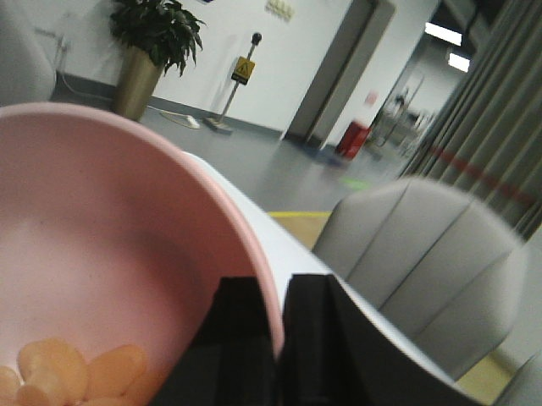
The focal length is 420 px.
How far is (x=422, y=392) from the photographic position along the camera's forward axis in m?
0.069

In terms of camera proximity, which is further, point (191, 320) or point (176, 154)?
point (191, 320)

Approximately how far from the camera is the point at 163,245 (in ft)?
0.514

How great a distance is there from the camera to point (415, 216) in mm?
1096

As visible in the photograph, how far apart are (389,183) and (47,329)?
1.056 m

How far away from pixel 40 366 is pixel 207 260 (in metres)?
0.071

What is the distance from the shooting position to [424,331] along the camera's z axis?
101.0cm

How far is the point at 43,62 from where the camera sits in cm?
87.3

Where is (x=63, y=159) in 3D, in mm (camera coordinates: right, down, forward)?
(-63, -11, 130)

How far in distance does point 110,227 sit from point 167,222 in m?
0.025

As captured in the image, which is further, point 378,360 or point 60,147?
point 60,147

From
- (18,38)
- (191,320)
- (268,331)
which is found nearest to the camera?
(268,331)

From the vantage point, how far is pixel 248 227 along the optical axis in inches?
4.15

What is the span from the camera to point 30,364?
15.1 cm

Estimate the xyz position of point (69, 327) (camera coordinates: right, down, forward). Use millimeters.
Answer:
(-76, 52, 162)

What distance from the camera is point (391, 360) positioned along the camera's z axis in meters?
0.077

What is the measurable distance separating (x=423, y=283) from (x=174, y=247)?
102.2cm

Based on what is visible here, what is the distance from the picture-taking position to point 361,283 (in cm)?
112.3

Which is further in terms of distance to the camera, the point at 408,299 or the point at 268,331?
the point at 408,299

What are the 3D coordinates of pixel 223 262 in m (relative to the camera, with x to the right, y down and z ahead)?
(-0.015, 0.023, 0.139)

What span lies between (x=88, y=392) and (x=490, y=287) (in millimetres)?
973

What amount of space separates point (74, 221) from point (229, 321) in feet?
0.291

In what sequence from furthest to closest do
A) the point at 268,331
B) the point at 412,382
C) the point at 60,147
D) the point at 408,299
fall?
the point at 408,299 → the point at 60,147 → the point at 268,331 → the point at 412,382
